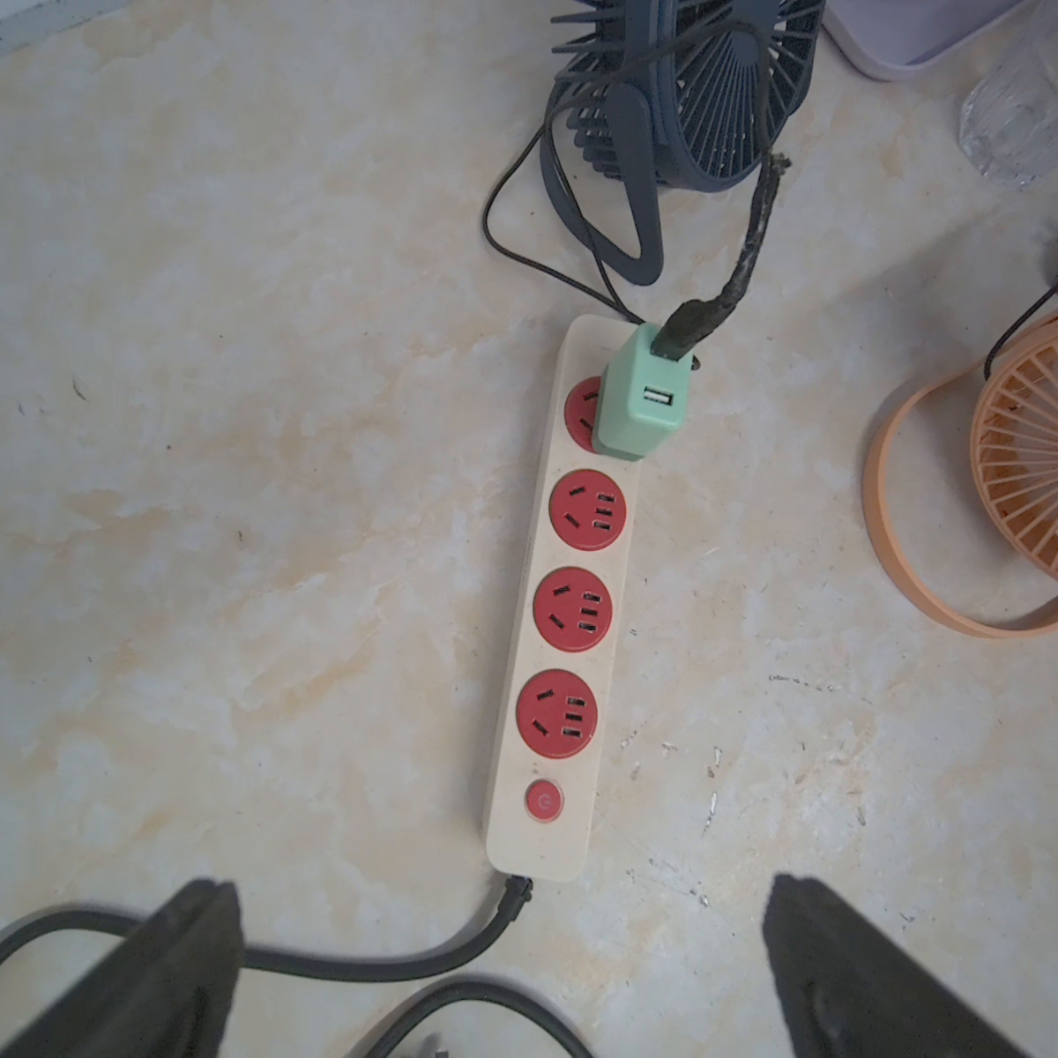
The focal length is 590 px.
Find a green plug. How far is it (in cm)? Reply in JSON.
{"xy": [644, 383], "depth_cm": 23.9}
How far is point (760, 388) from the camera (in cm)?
32.4
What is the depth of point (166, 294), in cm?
30.6
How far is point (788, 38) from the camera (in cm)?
27.3
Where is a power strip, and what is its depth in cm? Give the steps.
Location: (568, 619)
Opposite edges: (520, 590), (621, 606)
Apparent size = sqrt((621 - 520)^2 + (606 - 590)^2) = 102 px
Physical size: about 4.7 cm
Distance from the camera = focal length * physical size / apparent size = 590 * 4.7 / 102 = 27.2 cm
